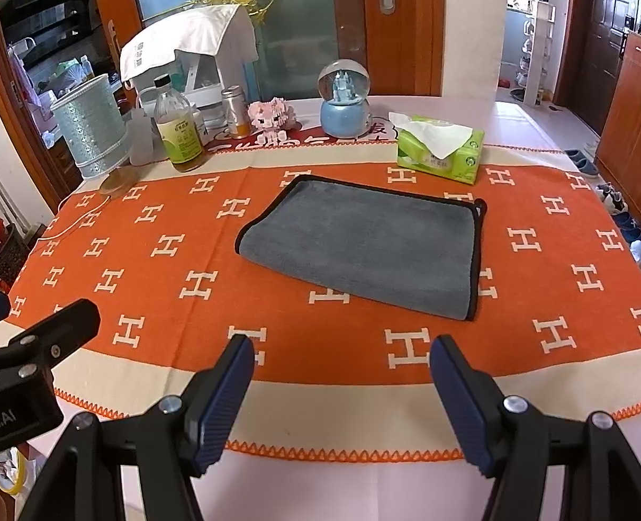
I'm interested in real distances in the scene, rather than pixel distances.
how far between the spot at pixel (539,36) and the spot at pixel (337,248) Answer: about 299.0 cm
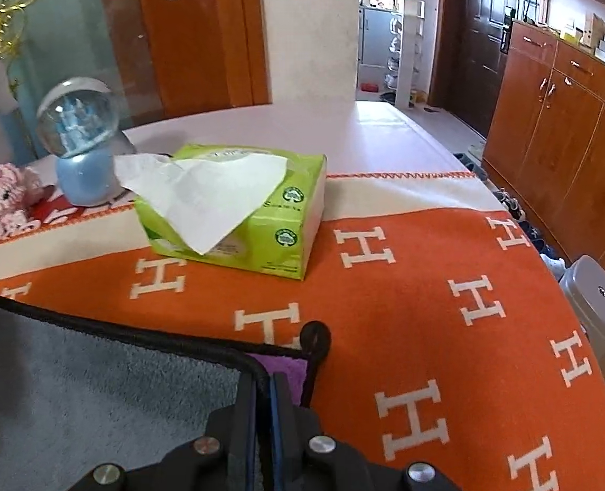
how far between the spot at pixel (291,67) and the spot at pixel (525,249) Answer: about 44.9 cm
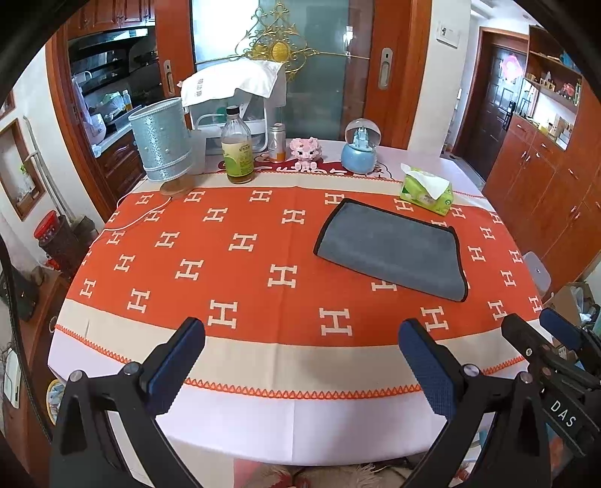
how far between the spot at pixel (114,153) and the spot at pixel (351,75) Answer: about 145.5 cm
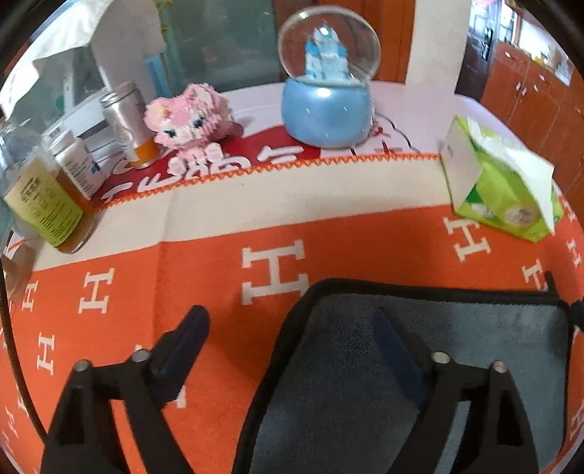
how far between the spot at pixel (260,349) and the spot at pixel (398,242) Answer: about 12.7 cm
